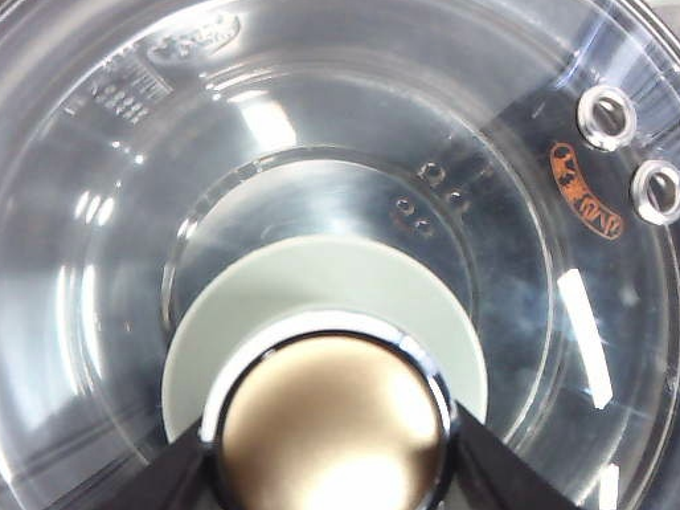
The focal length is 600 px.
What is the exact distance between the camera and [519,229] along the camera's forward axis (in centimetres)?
25.3

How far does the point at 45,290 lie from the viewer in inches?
7.95

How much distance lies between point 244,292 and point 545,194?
15.7 centimetres

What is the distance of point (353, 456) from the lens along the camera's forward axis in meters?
0.100

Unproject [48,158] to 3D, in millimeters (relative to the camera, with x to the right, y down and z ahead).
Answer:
(-86, -28, 179)

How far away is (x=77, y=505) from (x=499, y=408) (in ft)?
0.554

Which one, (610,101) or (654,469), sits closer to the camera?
(610,101)

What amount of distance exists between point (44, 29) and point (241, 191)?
11.2 centimetres

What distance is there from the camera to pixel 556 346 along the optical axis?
0.250 meters

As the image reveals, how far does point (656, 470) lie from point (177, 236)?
192mm

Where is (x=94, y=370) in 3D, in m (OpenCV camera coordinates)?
(-0.094, 0.044, 0.231)

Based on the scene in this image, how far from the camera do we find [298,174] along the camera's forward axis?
255 mm

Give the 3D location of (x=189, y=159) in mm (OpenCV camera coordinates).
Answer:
(-58, -37, 234)

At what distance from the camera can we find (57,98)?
0.166 metres

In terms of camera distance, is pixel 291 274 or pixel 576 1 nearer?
pixel 291 274

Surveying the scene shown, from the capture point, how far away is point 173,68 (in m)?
0.191

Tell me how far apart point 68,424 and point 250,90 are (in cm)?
13.7

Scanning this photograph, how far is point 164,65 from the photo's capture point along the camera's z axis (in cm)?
18.6

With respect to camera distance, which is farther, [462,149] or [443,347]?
[462,149]

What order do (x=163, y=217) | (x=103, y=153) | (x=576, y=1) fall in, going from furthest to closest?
1. (x=163, y=217)
2. (x=103, y=153)
3. (x=576, y=1)

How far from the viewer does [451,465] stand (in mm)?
105

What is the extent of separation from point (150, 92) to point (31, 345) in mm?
91

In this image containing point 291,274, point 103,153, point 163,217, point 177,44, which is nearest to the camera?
point 291,274
